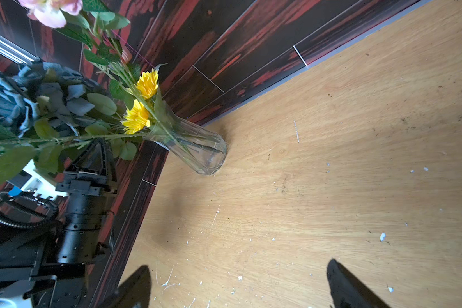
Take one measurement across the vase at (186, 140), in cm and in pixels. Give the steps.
Physical span ~ 17.9 cm
Opposite edges: (154, 121), (223, 162)
Span in the image = sqrt((223 - 154)**2 + (162 - 121)**2) = 80 px
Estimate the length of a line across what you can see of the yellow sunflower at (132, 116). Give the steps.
Physical span ~ 6.0 cm
Opposite edges: (121, 122), (147, 110)
Span in the image = sqrt((147 - 121)**2 + (122 - 110)**2) = 29 px
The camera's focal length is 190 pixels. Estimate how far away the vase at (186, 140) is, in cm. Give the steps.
Distance from the camera = focal length * physical span / span in the image = 190 * 17.9 / 80 = 42.5 cm
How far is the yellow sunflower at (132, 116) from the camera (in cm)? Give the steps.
Distance from the camera = focal length * physical span / span in the image = 190 * 6.0 / 29 = 39.3 cm
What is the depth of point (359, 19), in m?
0.337
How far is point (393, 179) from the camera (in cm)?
21.4
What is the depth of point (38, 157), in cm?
31.1
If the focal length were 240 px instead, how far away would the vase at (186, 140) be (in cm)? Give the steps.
Distance from the camera = focal length * physical span / span in the image = 240 * 17.9 / 80 = 53.7 cm
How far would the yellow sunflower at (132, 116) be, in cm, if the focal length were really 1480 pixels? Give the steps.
Distance from the camera = focal length * physical span / span in the image = 1480 * 6.0 / 29 = 306.2 cm
